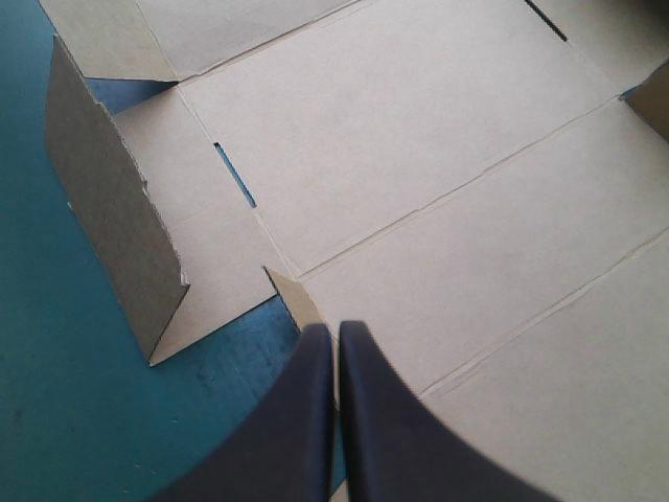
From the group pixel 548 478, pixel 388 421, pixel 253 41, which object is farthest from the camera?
pixel 253 41

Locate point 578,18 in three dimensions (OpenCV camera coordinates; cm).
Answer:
(19.7, -16.4, 41.4)

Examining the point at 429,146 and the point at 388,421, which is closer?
the point at 388,421

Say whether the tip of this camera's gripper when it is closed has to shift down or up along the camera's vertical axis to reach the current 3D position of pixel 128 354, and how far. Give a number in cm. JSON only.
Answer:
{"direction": "down", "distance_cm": 4.6}

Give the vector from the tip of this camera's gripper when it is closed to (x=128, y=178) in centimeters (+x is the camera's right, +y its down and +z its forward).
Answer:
(-10.7, -5.6, 15.1)

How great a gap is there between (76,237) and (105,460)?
0.455 feet

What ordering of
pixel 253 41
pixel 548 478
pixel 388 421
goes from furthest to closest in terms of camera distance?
1. pixel 253 41
2. pixel 548 478
3. pixel 388 421

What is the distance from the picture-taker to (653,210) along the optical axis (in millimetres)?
353

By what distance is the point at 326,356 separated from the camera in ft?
0.324

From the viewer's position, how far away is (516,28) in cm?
41.0

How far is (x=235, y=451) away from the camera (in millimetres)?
70

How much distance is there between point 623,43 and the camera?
0.406m

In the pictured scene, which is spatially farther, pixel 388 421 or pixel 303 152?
pixel 303 152

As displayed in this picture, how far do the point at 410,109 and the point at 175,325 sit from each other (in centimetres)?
22.2

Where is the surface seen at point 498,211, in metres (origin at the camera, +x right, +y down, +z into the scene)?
(0.114, -0.009, 0.351)

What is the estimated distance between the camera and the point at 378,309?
32.5 cm

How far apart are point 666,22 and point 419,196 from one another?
0.256 meters

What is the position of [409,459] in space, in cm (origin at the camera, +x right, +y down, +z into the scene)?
(1.0, 3.0, 6.6)

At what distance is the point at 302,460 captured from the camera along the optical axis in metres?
0.067

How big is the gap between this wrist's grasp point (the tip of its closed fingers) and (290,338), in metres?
0.204

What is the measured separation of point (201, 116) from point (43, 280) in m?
0.151

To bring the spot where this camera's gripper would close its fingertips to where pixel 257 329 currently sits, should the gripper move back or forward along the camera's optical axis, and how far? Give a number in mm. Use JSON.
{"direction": "forward", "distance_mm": 200}

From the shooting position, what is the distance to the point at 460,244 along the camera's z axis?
34.2 centimetres

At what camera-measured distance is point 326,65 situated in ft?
1.293

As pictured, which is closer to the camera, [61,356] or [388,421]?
[388,421]

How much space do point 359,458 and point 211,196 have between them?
0.300 m

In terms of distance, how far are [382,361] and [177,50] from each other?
362 millimetres
